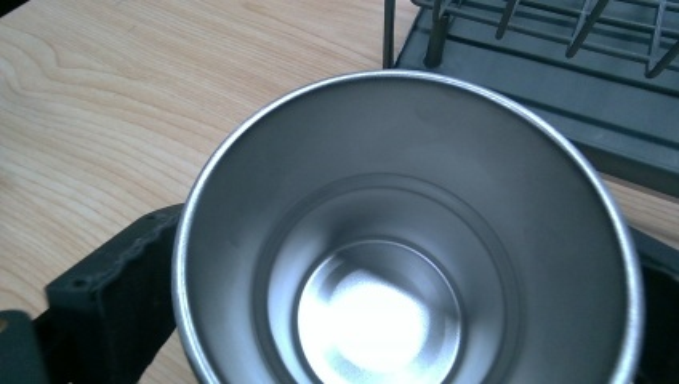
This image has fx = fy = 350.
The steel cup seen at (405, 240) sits 3.9 inches from the camera.
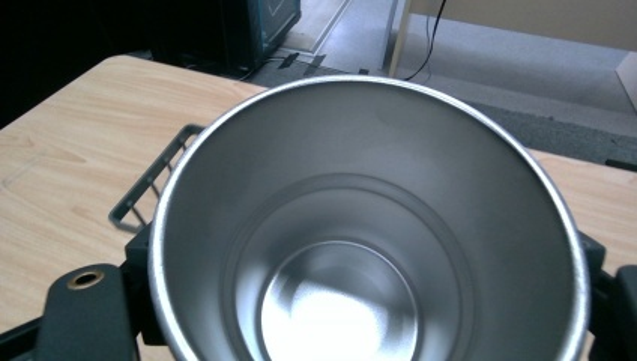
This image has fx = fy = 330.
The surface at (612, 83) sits 65.7 inches from the camera.
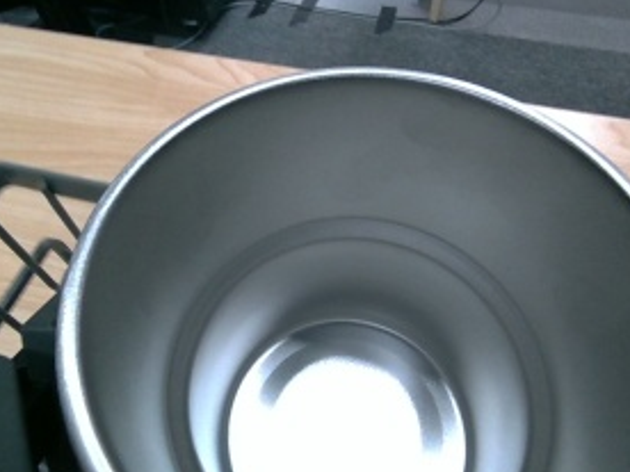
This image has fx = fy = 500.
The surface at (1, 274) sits 10.0 inches from the camera.
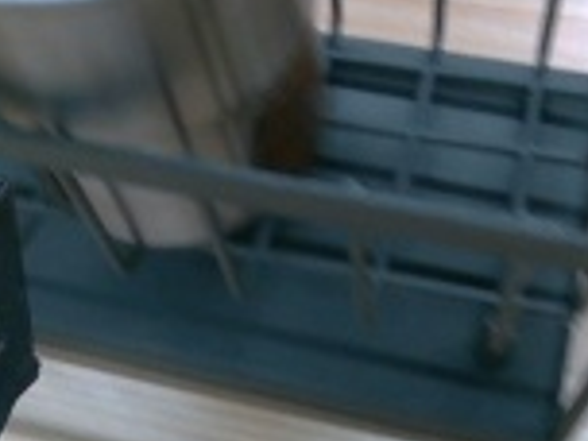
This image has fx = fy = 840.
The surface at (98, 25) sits 4.8 inches from the camera.
